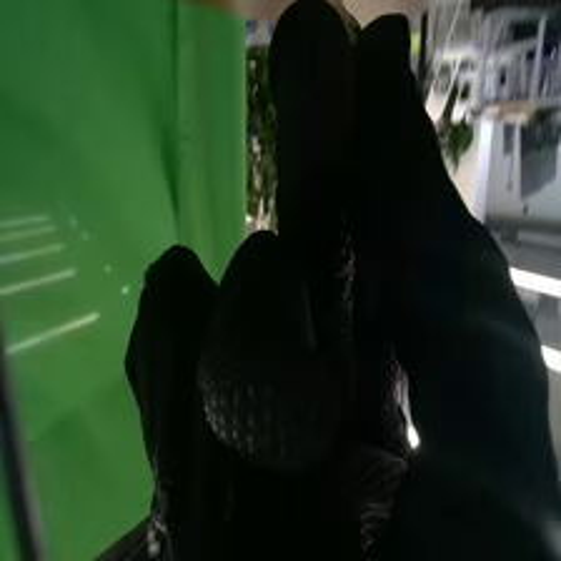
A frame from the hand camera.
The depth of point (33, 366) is 91 cm.
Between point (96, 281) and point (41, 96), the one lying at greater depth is point (96, 281).
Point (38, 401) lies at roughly 93 cm from the camera.
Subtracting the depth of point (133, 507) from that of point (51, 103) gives -29 cm.
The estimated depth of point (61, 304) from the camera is 96 cm.
